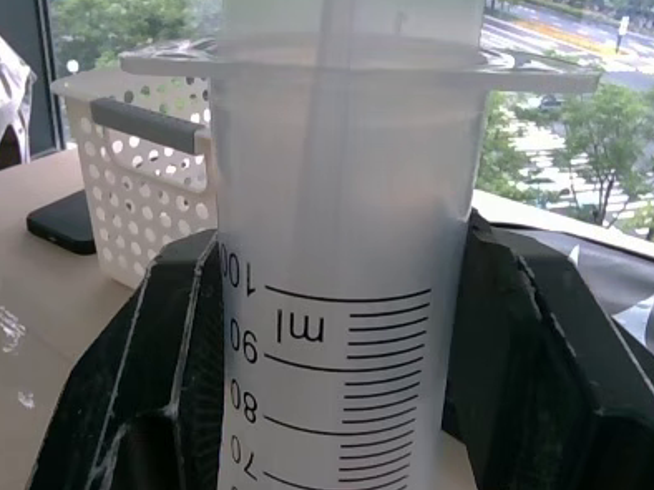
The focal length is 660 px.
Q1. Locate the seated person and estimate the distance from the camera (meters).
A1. I'd need a view that shows the seated person, and this one doesn't.

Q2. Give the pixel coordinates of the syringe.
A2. 337,316

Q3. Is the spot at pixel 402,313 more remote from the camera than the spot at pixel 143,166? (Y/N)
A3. N.

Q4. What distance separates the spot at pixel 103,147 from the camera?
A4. 0.333 m.

